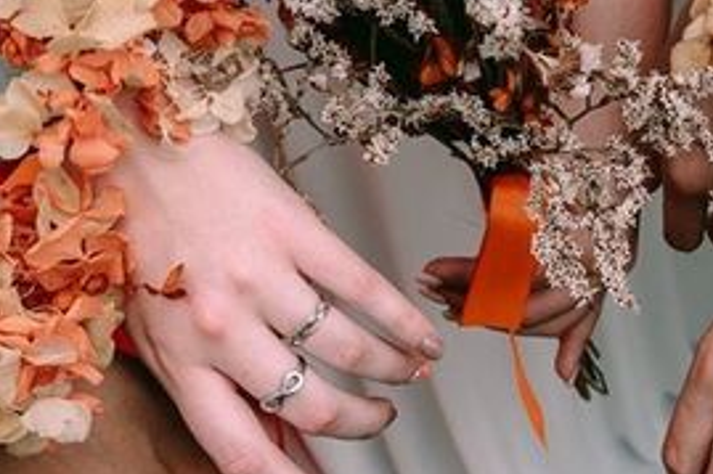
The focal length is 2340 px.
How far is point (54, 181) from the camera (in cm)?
94.8
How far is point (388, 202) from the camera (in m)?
1.368
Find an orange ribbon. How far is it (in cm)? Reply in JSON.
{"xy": [507, 282], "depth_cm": 109.6}
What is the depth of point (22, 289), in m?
0.957
